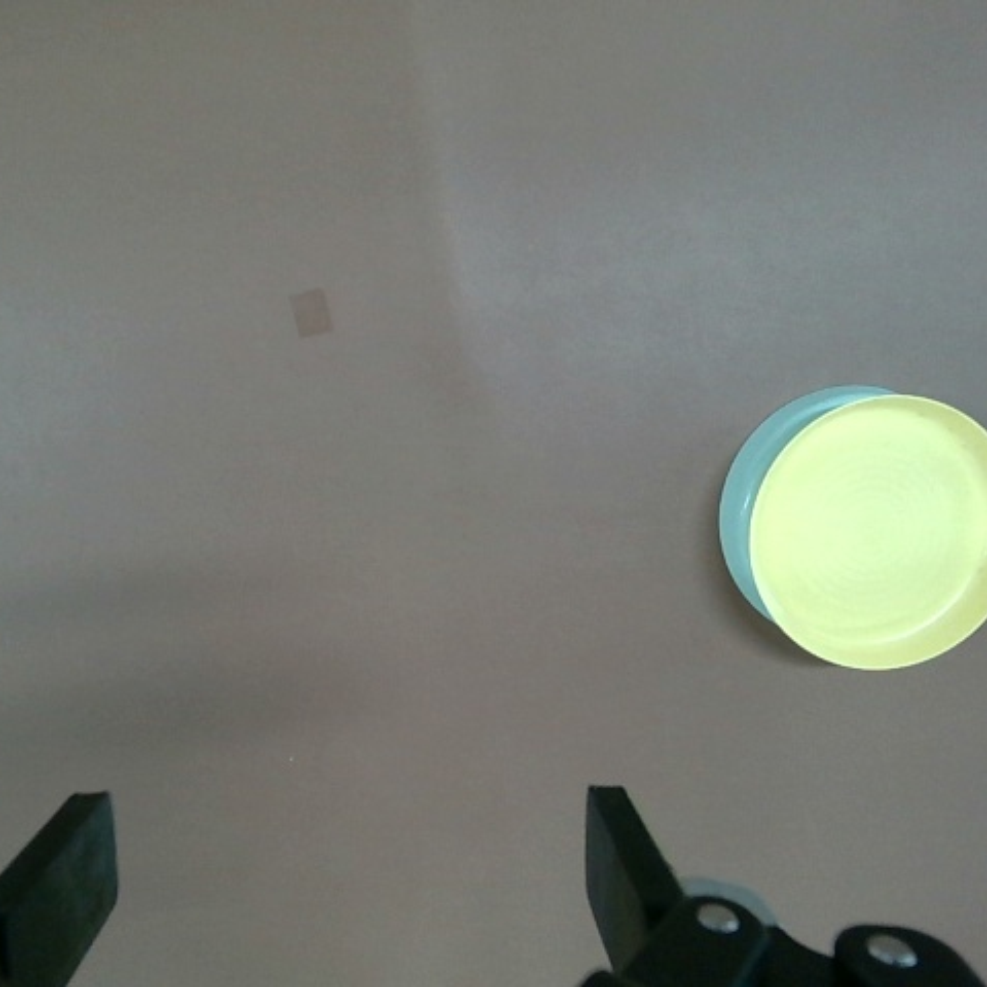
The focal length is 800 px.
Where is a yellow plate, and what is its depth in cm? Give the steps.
Position in the image: (887, 515)
Endpoints: (887, 395), (887, 667)
Span in pixels = 667 - 395 = 272 px
Physical span: about 18.0 cm
Distance = focal length * physical span / span in pixels = 800 * 18.0 / 272 = 52.9 cm
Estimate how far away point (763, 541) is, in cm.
53.5
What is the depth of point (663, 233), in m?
0.541
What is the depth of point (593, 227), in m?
0.540
